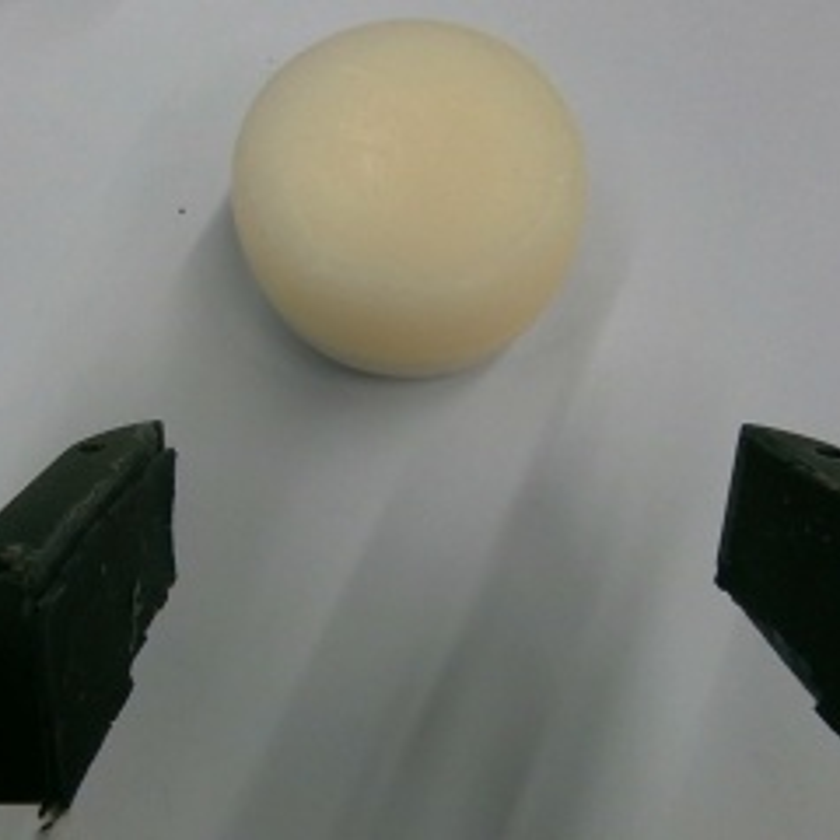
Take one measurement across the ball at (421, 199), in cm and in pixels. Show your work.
Physical size ≈ 6.2 cm
Opposite edges: (232, 199), (582, 199)
Size in pixels = 582 - 232 = 350 px
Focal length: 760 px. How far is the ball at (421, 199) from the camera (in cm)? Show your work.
Depth = focal length · physical size / size in pixels = 760 · 6.2 / 350 = 13.5 cm
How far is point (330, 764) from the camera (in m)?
0.14
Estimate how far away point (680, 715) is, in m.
0.14
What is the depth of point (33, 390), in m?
0.16
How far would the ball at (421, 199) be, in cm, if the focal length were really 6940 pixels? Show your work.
Depth = focal length · physical size / size in pixels = 6940 · 6.2 / 350 = 122.9 cm
